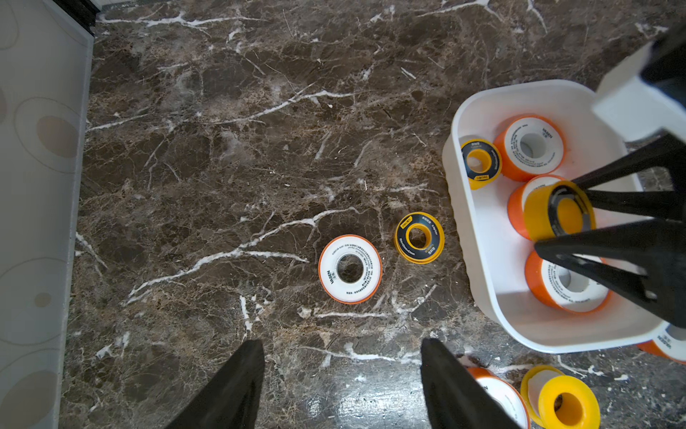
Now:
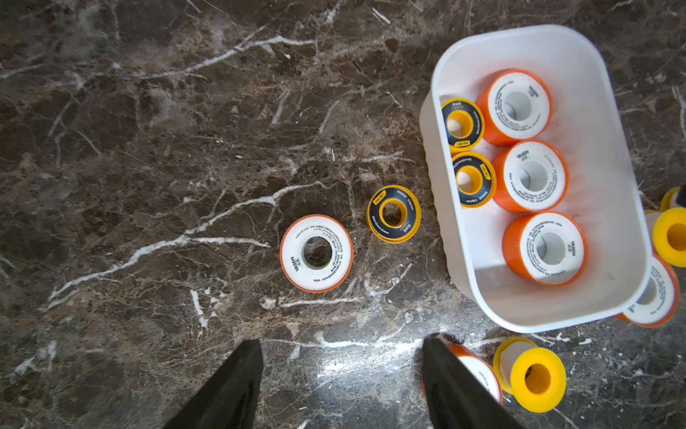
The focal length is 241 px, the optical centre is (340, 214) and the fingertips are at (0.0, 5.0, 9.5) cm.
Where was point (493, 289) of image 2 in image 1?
[517, 313]
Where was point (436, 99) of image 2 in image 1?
[455, 141]
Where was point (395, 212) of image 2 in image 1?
[420, 237]
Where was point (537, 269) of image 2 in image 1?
[561, 295]
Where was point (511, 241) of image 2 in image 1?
[533, 268]
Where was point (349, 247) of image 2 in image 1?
[379, 265]
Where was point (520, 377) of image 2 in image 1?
[549, 406]
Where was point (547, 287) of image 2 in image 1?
[573, 314]
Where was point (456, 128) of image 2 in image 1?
[476, 165]
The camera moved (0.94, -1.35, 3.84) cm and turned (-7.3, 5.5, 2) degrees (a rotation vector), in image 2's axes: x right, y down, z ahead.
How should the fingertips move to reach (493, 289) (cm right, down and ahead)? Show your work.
Same point in image 1: (517, 313)
Lens distortion: small, but non-square pixels can throw off triangulation
Depth by eye ≈ 25.8 cm
Right of the camera ≈ 16.5 cm
Down from the camera ≈ 7.5 cm
Offset = (right, down, depth) − fingertips = (16.5, 7.5, 25.8) − (0.0, 5.0, 9.5) = (16.5, 2.5, 16.3) cm
Would the fingertips close on that exact spot? no
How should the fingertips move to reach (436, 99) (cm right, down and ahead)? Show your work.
Same point in image 1: (455, 141)
Lens distortion: small
Without the rotation = (455, 141) rotated by (7.3, -5.5, -2) degrees = (429, 106)
Disparity in x = 429 − 436 = -7 px, too small to triangulate
Depth by eye ≈ 20.8 cm
Right of the camera ≈ 8.3 cm
Down from the camera ≈ -9.3 cm
Offset = (right, down, depth) − fingertips = (8.3, -9.3, 20.8) − (0.0, 5.0, 9.5) = (8.3, -14.3, 11.3) cm
Would the fingertips close on that exact spot? no
